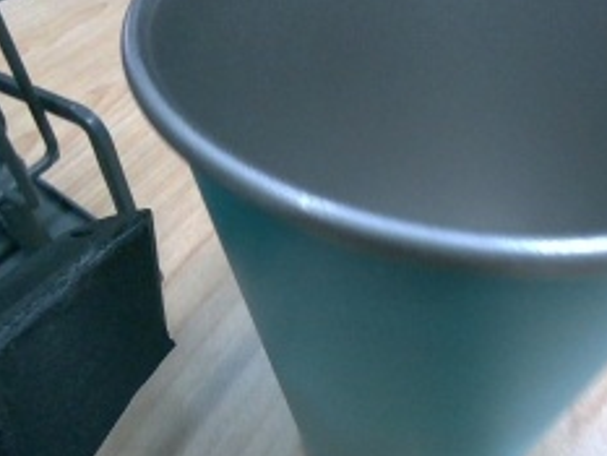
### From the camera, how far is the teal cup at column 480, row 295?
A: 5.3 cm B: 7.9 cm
A

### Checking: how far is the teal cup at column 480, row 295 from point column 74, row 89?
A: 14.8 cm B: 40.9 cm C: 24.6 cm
C

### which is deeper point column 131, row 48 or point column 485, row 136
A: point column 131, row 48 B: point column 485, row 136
B

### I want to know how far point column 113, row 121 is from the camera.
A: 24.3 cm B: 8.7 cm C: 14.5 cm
A

